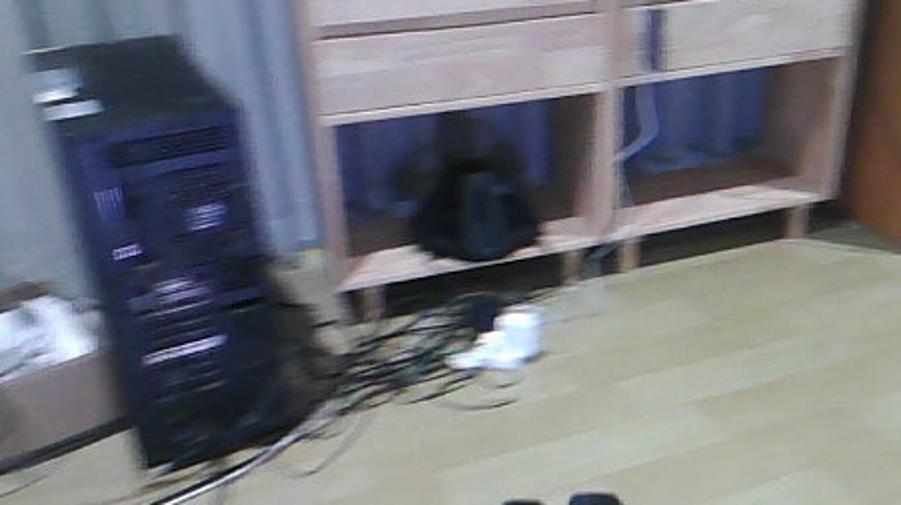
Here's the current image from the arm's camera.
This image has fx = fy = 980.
For the black computer tower at (164,242) and the shelf at (472,62), whose distance to the camera is larger? Format: JSON
Answer: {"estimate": "shelf"}
what length is the black computer tower at (164,242)
(Unit: m) Format: JSON
Answer: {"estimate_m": 0.75}
If I drew a straight line from the shelf at (472,62) to the black computer tower at (164,242), how long would it be? (Unit: m) Format: JSON
Answer: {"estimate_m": 0.63}
